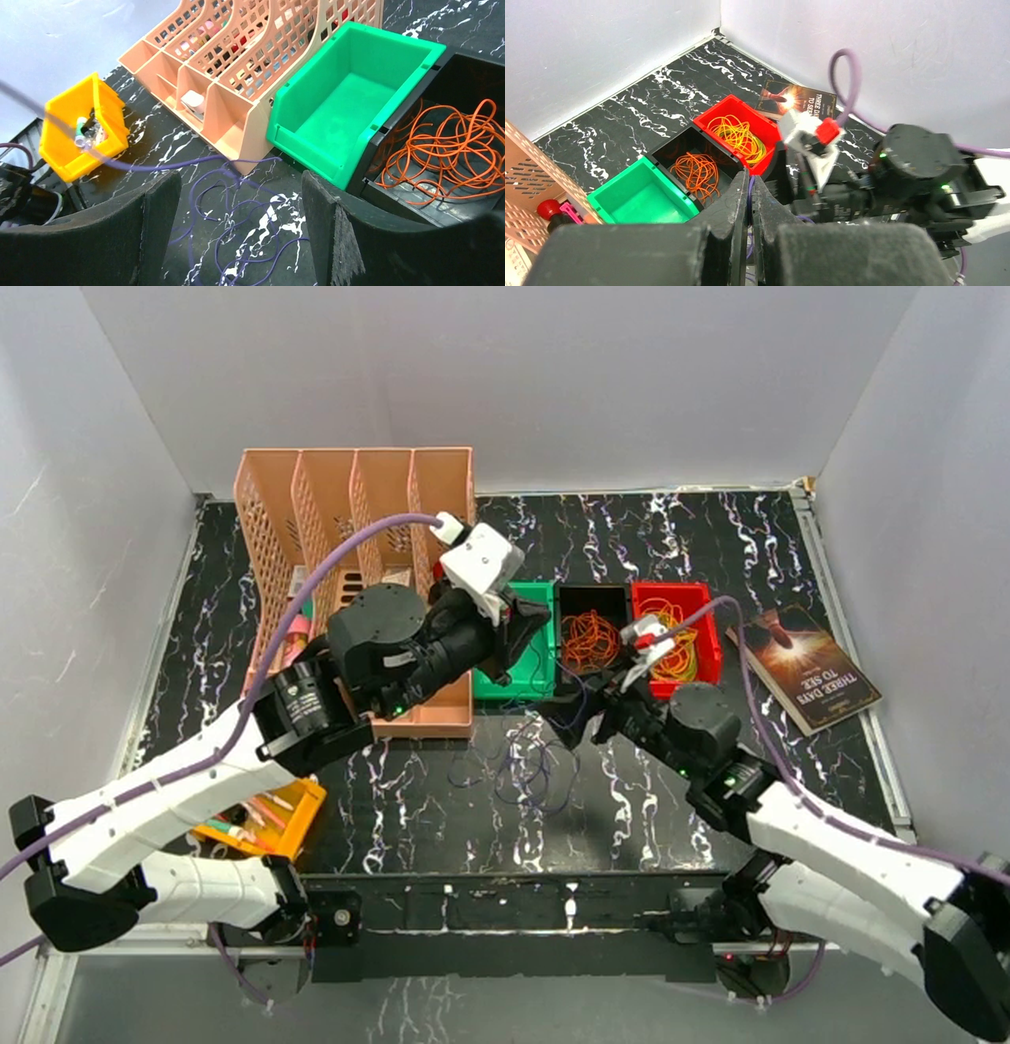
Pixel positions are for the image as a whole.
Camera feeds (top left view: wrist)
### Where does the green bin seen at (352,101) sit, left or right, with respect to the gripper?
Right

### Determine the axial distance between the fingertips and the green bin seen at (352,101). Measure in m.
0.194 m

